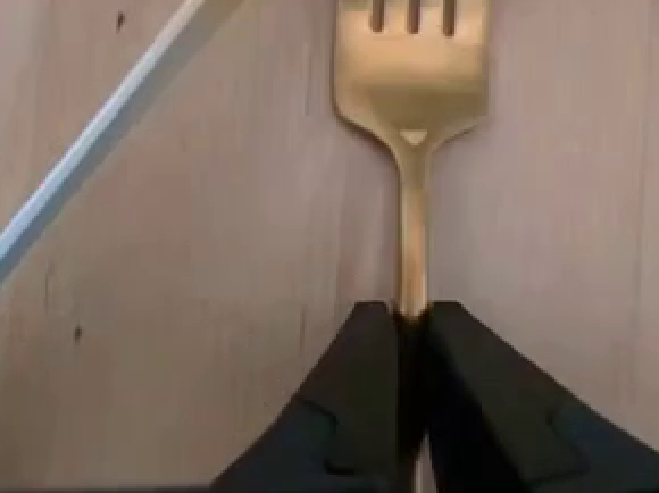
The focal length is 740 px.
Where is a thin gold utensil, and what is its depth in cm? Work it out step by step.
Position in the image: (410, 73)
Edge pixels: (334, 71), (484, 74)
Span in the image = sqrt((484 - 334)^2 + (74 - 71)^2) = 150 px
Physical span: about 2.1 cm
Depth = focal length * physical span / span in the image = 740 * 2.1 / 150 = 10.4 cm
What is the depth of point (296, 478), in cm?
6.1
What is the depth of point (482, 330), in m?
0.095
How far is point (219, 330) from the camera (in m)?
0.102
